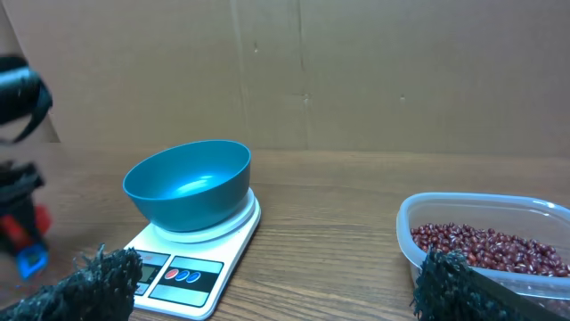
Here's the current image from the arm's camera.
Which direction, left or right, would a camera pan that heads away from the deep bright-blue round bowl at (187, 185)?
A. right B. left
A
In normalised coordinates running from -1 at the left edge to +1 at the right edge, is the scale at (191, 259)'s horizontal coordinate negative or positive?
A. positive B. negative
B
